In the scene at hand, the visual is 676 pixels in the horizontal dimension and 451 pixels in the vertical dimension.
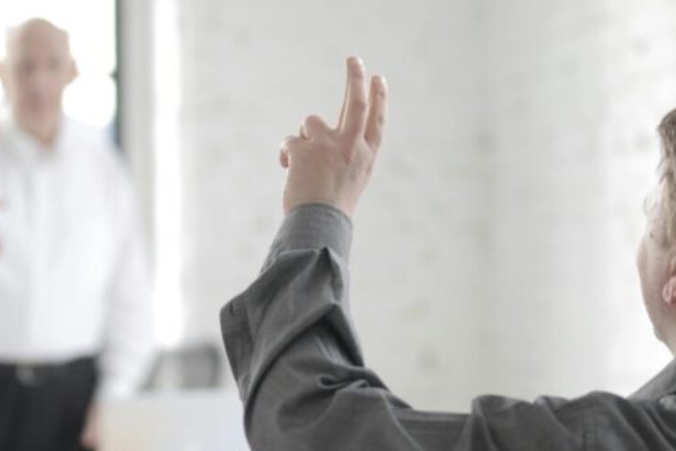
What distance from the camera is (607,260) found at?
4625 millimetres

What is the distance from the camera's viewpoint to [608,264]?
4.61m

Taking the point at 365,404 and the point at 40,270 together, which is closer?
the point at 365,404

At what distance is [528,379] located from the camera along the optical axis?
204 inches

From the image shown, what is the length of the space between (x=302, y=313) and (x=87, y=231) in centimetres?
296

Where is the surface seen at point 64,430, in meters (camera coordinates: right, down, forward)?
(-0.74, 0.55, 4.18)

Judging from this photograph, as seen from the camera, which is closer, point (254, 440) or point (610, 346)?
point (254, 440)

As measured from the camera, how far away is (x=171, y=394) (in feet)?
11.4

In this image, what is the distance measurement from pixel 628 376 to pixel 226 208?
1.45 meters

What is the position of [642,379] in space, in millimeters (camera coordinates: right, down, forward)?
(858, 436, 4382)

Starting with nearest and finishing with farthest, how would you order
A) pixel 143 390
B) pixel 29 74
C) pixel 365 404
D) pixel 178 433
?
pixel 365 404 < pixel 178 433 < pixel 29 74 < pixel 143 390

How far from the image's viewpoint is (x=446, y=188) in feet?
17.7

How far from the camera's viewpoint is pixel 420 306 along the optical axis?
5.37m

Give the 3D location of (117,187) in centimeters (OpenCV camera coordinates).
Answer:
(-62, -11, 439)

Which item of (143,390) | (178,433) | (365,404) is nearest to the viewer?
(365,404)

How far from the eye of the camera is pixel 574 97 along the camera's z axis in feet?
15.8

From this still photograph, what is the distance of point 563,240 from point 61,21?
190cm

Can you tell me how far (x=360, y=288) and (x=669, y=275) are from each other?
12.6 feet

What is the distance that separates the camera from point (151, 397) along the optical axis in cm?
343

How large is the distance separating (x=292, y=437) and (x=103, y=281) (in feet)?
9.88

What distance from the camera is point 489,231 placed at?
5.44 m

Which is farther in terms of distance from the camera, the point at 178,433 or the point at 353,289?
the point at 353,289

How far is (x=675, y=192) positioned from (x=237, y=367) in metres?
0.44
